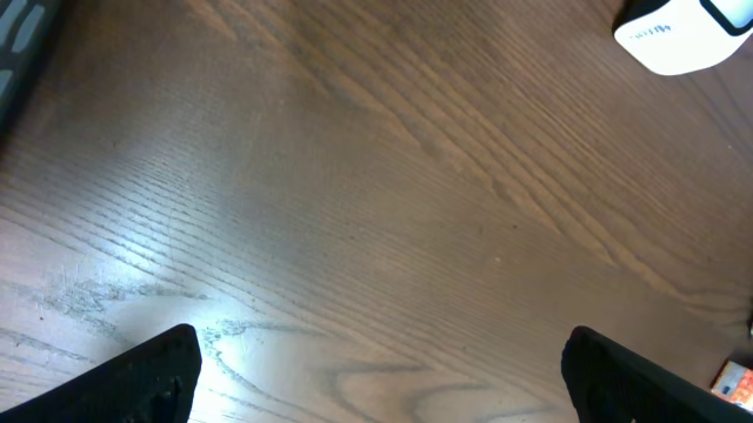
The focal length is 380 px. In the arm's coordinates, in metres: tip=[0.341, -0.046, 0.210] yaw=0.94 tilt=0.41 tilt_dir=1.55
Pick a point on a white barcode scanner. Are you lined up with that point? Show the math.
White barcode scanner: pixel (680, 34)
Going straight down, the gripper lands at: (282, 196)
Error right in the image ≈ 0.327 m
Error up in the image ≈ 0.132 m
Image right, in the arm's axes = (cos(yaw), sin(yaw)) = (cos(0.94), sin(0.94)) = (0.590, 0.808)
Image up, in the arm's axes = (-sin(yaw), cos(yaw)) = (-0.808, 0.590)
Move = error right × image right + error up × image up = 0.327 × (0.590, 0.808) + 0.132 × (-0.808, 0.590) = (0.086, 0.342) m
Goal = tip + move = (0.341, -0.046) + (0.086, 0.342) = (0.427, 0.296) m
Length of the move = √(0.086² + 0.342²) = 0.353 m
Lined up (within 0.02 m)? 0.353 ≥ 0.02, so no
